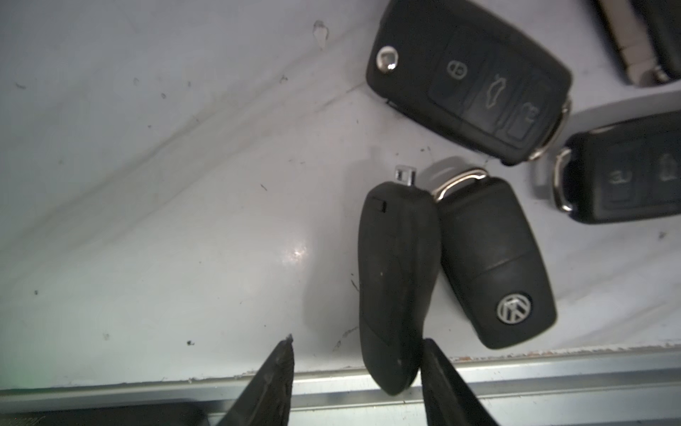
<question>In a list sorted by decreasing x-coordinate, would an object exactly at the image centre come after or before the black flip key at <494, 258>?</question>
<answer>After.</answer>
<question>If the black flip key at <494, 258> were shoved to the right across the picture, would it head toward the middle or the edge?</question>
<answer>The edge.</answer>
